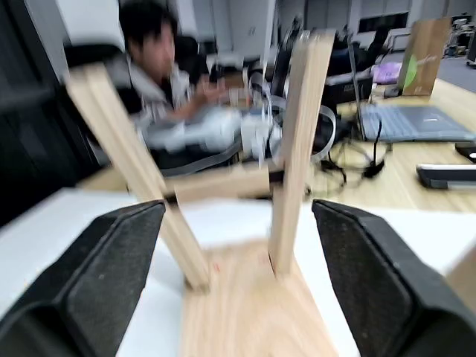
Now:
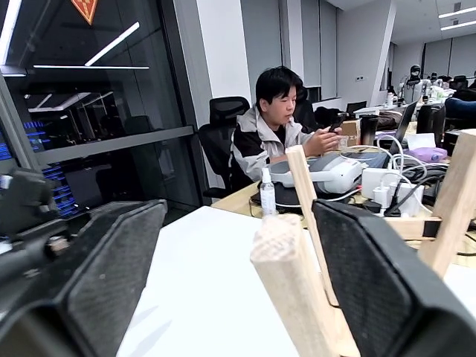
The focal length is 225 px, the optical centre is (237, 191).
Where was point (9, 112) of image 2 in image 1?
out of view
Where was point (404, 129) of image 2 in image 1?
[281, 78]
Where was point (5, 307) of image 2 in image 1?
out of view
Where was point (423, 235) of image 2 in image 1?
[269, 188]
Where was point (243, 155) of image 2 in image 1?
hidden
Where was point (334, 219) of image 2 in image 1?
on the gripper
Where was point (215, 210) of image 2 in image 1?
[79, 193]
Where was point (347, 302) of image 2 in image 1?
on the gripper
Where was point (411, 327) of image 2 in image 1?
on the gripper
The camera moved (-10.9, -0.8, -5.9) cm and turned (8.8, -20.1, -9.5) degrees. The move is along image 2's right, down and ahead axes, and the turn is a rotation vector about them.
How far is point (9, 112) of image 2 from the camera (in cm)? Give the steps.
In image 1: out of view, so can't triangulate
Depth ≈ 105.2 cm
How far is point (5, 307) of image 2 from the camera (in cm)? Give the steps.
In image 1: out of view, so can't triangulate
Depth ≈ 19.4 cm
